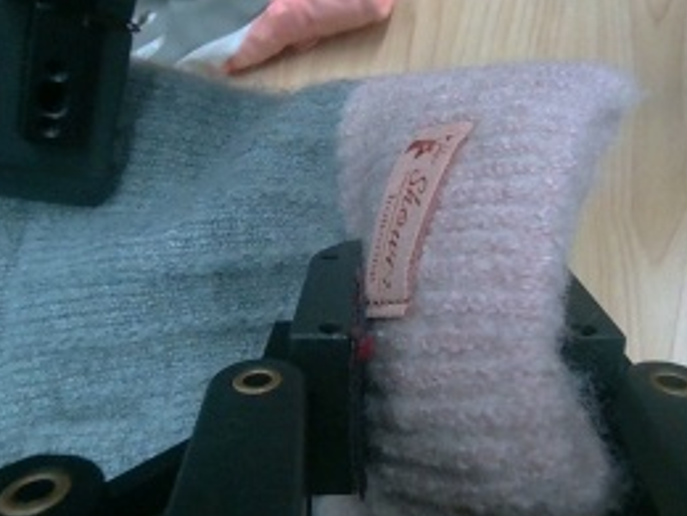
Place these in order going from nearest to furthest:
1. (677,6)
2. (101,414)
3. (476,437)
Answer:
(476,437) < (101,414) < (677,6)

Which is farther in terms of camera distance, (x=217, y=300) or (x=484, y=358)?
(x=217, y=300)

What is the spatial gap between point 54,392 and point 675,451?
11.8cm

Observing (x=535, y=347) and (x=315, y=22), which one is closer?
(x=535, y=347)

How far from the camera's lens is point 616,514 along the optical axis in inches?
2.65

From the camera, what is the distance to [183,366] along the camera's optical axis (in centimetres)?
12.6

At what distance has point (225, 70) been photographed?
1.167 feet

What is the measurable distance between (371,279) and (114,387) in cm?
6.5

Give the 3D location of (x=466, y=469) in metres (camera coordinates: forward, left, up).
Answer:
(0.075, -0.016, -0.028)

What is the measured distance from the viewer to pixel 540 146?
0.293ft

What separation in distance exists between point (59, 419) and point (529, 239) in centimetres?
10.3

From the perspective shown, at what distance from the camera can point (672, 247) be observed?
0.23 m

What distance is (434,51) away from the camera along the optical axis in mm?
317

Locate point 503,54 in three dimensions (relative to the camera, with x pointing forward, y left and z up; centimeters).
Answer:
(30.0, -8.5, 10.7)

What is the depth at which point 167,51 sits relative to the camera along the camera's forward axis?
353mm

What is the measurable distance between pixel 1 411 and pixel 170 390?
36 millimetres

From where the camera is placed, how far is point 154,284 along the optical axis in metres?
0.13

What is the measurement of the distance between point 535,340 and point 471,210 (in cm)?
2.3

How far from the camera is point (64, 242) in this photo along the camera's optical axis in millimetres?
134

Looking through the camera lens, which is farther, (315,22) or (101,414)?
(315,22)

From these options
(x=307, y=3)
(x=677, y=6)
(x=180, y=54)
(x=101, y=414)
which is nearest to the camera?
(x=101, y=414)

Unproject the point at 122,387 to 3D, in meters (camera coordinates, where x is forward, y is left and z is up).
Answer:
(0.124, 0.047, -0.028)
